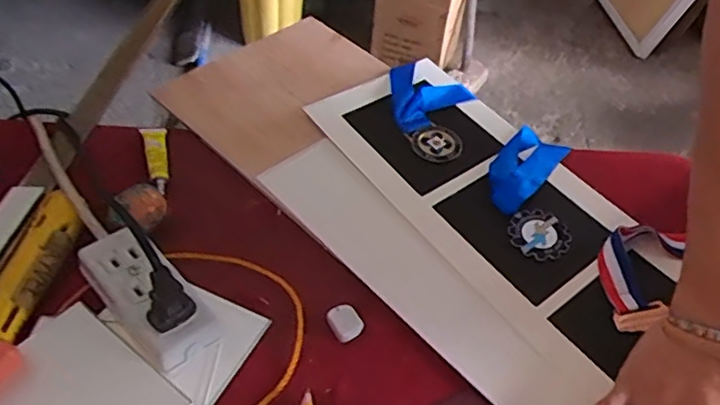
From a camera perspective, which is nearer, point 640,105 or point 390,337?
point 390,337

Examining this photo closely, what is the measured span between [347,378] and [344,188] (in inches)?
6.51

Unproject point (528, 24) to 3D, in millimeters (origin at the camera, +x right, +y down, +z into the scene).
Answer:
(605, -638, 2091)

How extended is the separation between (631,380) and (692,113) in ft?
5.25

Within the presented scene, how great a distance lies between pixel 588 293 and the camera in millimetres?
445

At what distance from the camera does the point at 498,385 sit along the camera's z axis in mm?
419

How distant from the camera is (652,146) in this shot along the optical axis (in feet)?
5.38

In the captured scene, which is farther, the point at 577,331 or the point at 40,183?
the point at 40,183

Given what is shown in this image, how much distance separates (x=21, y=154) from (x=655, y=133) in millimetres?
1597

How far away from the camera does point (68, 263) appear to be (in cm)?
45.3

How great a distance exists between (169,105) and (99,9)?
163.4 centimetres

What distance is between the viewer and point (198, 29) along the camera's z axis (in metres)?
1.83

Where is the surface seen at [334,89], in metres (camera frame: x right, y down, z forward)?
(-0.023, -0.111, 0.595)

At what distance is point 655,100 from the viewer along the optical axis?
1.80 metres

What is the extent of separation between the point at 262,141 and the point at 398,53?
1257 millimetres

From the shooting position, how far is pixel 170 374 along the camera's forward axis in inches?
15.75

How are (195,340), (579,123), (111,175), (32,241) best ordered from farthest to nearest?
1. (579,123)
2. (111,175)
3. (32,241)
4. (195,340)

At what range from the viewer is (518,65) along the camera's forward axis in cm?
190.8

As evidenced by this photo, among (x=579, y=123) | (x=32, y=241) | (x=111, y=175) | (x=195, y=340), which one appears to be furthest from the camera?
(x=579, y=123)

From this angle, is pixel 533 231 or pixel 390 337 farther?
pixel 533 231

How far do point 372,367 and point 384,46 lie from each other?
140.6 cm

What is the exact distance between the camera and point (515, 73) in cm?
187.0

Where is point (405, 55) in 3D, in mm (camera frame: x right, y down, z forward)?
(134, -426, 1731)
